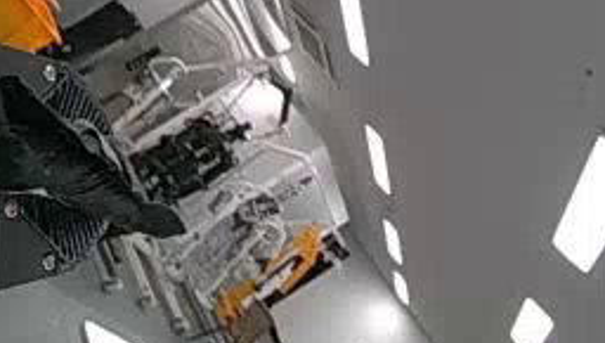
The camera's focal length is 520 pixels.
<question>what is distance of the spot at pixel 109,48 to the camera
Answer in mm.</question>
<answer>4877</answer>
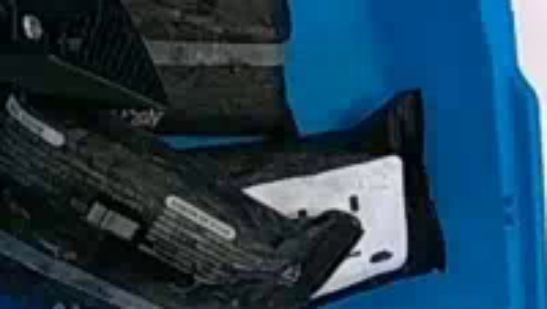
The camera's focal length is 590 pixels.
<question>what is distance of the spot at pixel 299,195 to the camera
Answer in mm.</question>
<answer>235</answer>
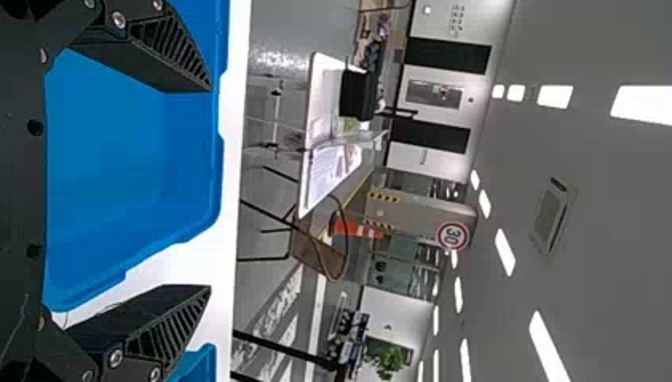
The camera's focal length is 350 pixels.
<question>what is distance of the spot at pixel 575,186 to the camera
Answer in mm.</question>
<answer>3606</answer>
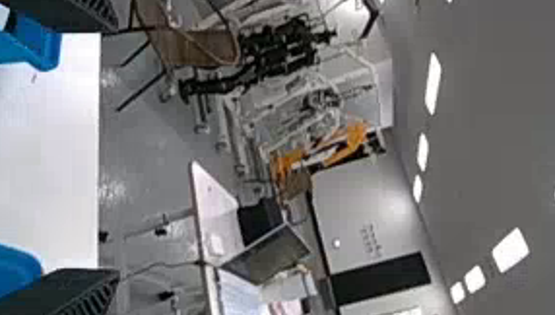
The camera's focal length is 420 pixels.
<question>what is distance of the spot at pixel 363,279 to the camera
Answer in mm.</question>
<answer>8203</answer>
